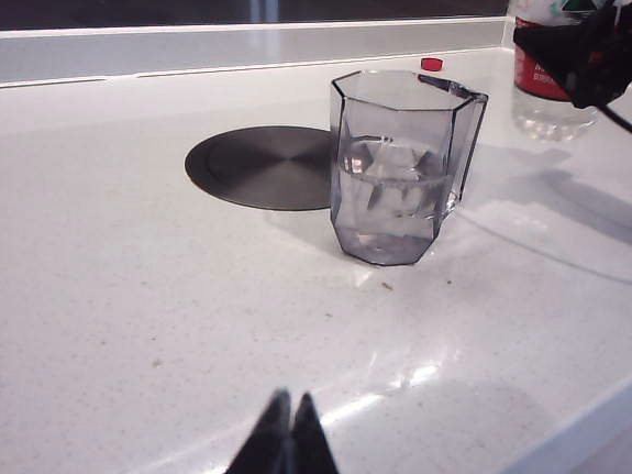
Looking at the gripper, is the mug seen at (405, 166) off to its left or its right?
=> From what I can see, right.
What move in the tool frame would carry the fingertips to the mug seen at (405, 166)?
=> Using the gripper's own axes, the move from the fingertips to the mug seen at (405, 166) is 1.6 inches to the right, 1.2 inches down and 7.3 inches forward.
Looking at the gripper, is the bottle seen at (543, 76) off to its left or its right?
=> From what I can see, right.
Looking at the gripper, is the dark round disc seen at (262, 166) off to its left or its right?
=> From what I can see, left.
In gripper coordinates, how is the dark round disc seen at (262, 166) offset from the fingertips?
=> You'd move 2.4 inches to the left, 3.5 inches down and 12.4 inches forward.
